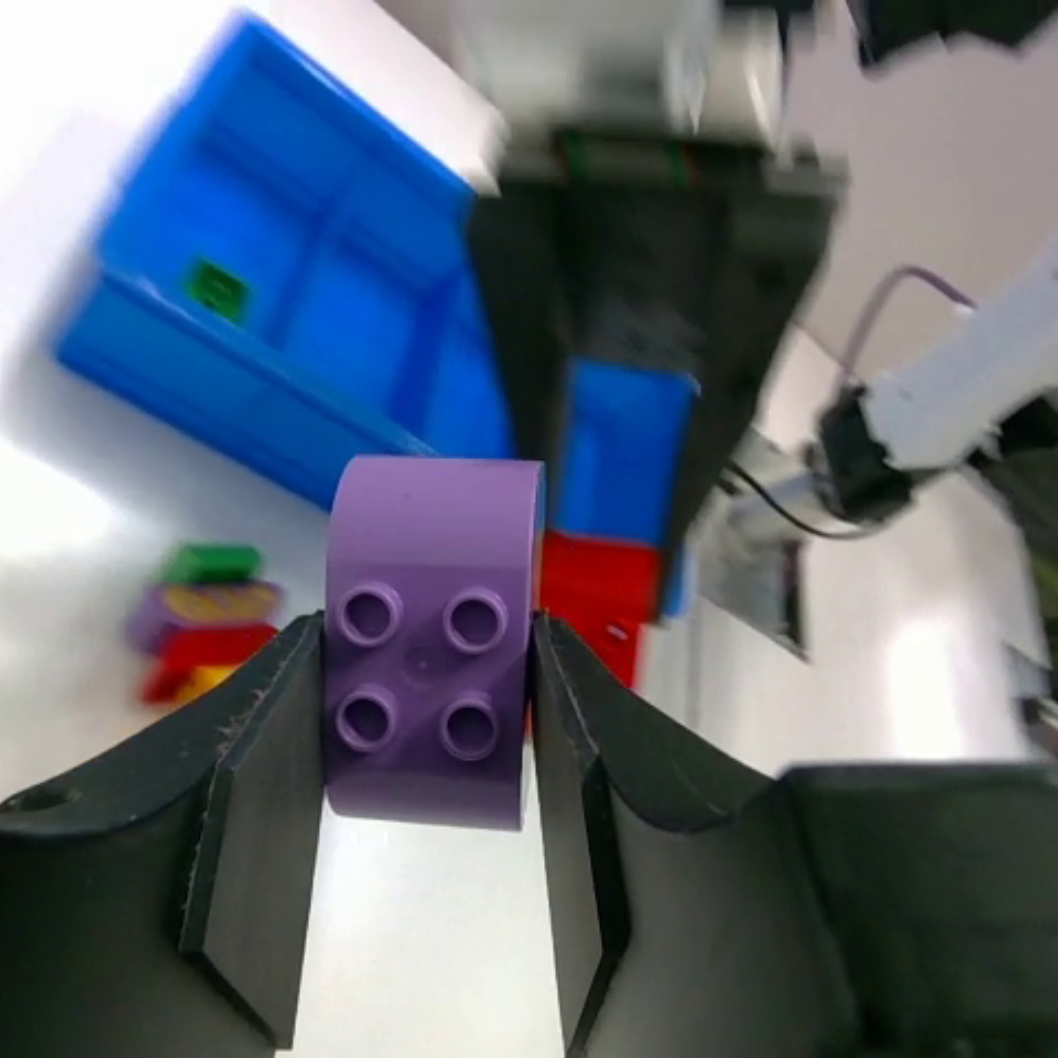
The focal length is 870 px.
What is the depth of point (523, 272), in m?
0.21
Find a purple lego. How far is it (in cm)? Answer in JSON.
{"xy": [433, 538], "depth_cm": 13.2}
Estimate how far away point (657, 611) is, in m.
0.24
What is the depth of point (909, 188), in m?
0.77
